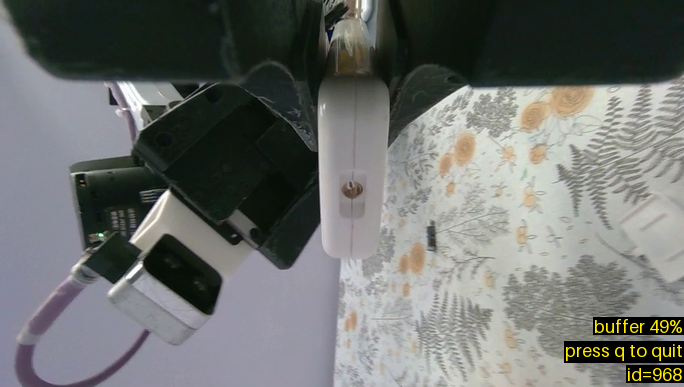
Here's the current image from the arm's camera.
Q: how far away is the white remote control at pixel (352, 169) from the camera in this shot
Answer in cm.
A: 8.8 centimeters
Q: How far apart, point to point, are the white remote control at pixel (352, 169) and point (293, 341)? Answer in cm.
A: 79.8 centimeters
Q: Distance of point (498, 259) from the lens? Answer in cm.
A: 35.0 centimeters
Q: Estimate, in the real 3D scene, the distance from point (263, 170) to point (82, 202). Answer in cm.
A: 11.6 centimeters
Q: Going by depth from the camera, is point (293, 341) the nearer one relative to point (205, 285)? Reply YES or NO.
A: NO
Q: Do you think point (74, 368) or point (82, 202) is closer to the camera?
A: Point (82, 202)
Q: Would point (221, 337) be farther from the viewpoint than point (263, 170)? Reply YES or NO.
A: YES
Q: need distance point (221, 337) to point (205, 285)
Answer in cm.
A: 66.5 centimeters
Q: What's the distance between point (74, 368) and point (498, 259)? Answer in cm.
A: 79.0 centimeters
